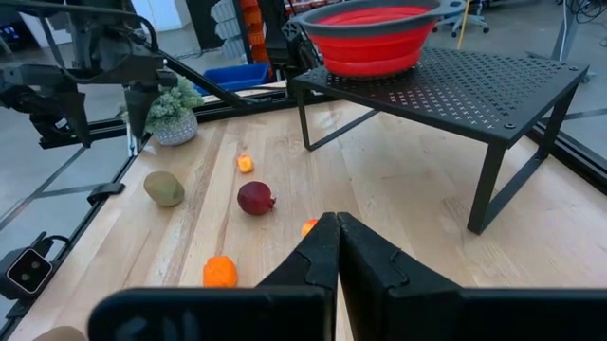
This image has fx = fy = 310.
Looking at the picture, what's the actual width of the fruit at (256, 202) (cm)? Roughly is fine. -> Something like 5 centimeters.
Depth to the fruit at (256, 202), please. Use cm. Roughly is fine. -> It's 42 centimeters away.
